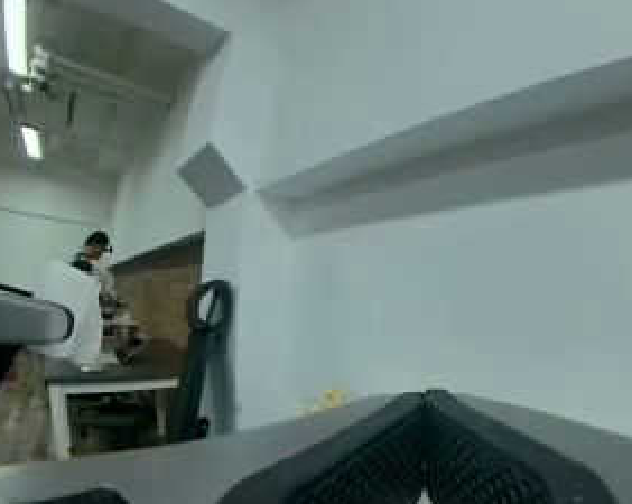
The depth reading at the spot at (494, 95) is 19.5 inches.
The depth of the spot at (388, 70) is 28.4 inches.
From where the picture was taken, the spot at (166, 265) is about 106.6 inches away.
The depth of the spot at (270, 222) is 48.2 inches.
